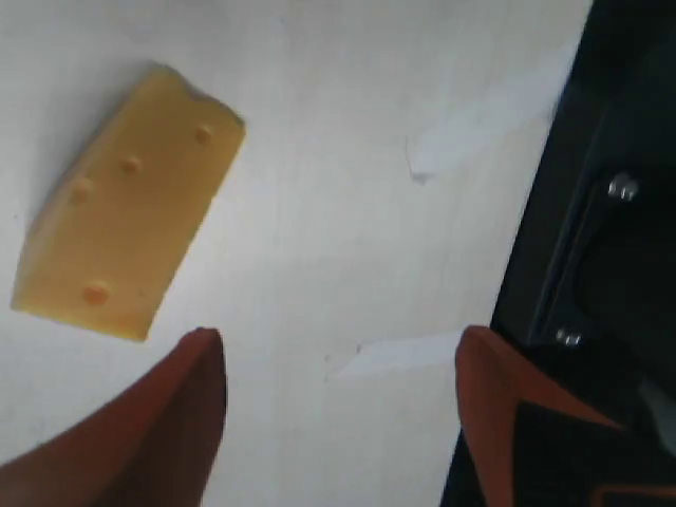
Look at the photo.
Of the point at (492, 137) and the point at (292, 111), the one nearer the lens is the point at (292, 111).
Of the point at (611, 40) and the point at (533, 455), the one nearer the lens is the point at (533, 455).
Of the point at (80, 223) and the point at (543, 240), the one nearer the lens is the point at (80, 223).
